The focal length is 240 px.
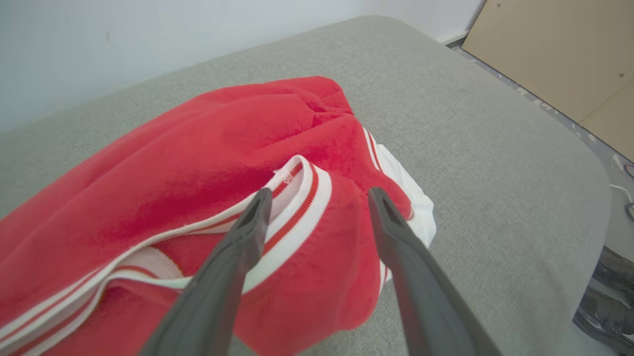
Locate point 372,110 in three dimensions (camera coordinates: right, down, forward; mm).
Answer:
(63, -90, 273)

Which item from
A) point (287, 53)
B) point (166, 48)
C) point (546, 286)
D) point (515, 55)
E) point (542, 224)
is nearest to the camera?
point (546, 286)

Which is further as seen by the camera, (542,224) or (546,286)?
(542,224)

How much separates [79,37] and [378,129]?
0.413 m

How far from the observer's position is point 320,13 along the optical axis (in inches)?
21.01

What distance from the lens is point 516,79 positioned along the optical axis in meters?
1.018

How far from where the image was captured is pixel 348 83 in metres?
0.292

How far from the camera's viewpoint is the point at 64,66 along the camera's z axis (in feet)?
1.014

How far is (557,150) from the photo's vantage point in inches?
12.60

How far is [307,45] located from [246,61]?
3.73 inches

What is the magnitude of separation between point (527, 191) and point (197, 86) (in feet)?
1.261

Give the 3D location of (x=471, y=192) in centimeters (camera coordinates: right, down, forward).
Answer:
(15.9, 0.3, 24.5)

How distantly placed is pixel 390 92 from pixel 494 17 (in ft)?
3.623

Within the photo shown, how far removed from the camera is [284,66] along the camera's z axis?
295mm

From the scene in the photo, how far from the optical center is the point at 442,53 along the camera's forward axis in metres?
0.387

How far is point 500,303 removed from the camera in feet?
0.657

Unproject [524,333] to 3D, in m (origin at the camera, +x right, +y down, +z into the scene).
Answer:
(0.175, 0.122, 0.194)

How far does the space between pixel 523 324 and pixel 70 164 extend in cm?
39.9

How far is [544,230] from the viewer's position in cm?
24.9

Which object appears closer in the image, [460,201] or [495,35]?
[460,201]

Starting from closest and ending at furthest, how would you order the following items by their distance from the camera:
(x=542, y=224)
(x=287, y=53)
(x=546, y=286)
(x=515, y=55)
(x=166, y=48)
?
(x=546, y=286)
(x=542, y=224)
(x=287, y=53)
(x=166, y=48)
(x=515, y=55)

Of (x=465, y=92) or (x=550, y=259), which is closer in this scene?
(x=550, y=259)

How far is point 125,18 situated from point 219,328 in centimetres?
46.7
